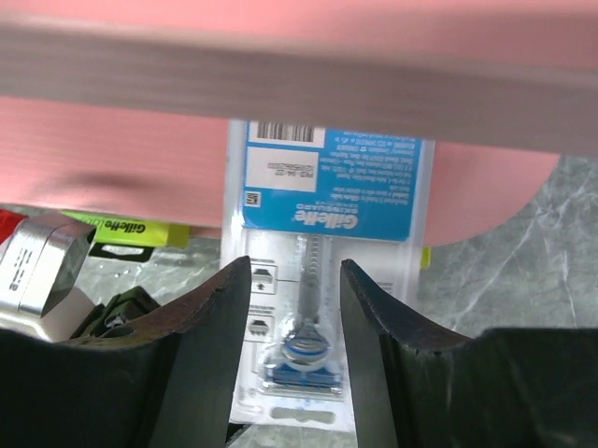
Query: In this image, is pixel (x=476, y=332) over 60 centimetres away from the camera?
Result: No
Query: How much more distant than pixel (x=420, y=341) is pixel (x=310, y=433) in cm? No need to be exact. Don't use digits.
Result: Thirty centimetres
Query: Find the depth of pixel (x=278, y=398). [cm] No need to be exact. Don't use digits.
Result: Nineteen centimetres
